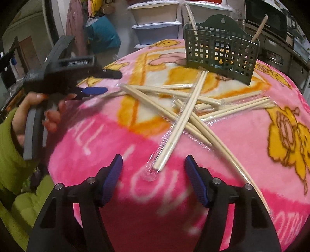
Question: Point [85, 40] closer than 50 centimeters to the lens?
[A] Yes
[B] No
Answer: B

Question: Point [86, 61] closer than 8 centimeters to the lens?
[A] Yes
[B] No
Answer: B

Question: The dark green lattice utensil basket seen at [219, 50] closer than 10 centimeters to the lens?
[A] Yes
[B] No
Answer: B

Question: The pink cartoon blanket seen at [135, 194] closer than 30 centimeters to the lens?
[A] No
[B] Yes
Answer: B

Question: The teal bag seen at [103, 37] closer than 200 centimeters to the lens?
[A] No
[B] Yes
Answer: B

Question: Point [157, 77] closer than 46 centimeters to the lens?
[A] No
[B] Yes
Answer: B

